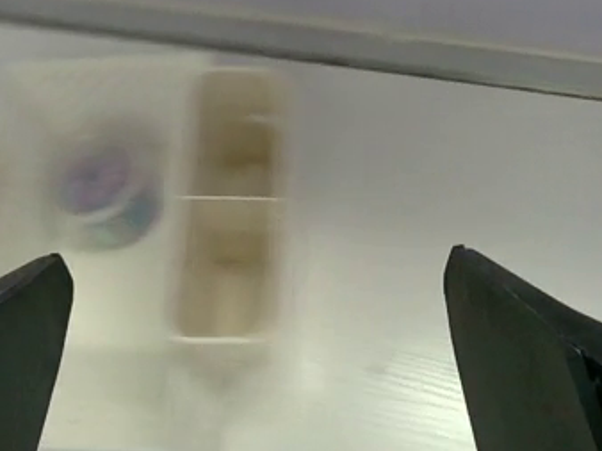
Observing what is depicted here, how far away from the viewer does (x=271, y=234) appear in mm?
288

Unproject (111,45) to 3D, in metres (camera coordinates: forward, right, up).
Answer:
(0.497, -0.137, 0.130)

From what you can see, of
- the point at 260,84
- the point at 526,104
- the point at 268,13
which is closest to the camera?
the point at 260,84

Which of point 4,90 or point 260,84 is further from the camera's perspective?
point 4,90

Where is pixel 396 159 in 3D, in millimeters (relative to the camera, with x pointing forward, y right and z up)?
(441, 59, 42)

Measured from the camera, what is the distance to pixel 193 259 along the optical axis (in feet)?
0.98

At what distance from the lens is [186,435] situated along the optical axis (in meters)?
0.39

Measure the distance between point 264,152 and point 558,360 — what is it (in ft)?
0.94

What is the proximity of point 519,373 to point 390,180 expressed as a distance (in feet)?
1.09

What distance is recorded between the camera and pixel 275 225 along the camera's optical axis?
289 mm

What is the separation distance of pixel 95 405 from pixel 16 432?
0.30 metres

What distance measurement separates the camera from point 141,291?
0.42m

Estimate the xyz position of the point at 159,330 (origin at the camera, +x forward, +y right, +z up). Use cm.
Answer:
(41.4, -8.3, -6.1)

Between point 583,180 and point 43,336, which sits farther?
point 583,180

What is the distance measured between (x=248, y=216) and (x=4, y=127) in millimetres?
166

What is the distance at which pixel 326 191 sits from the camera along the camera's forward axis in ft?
1.44

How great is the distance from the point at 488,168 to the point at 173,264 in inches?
8.90

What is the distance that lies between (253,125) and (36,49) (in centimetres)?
24.4

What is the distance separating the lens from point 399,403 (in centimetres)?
38.8

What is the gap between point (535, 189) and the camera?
1.392 feet

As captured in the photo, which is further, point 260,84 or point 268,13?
point 268,13

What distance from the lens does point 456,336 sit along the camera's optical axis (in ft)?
0.48

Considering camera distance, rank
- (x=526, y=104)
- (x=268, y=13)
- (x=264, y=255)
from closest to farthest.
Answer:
1. (x=264, y=255)
2. (x=526, y=104)
3. (x=268, y=13)
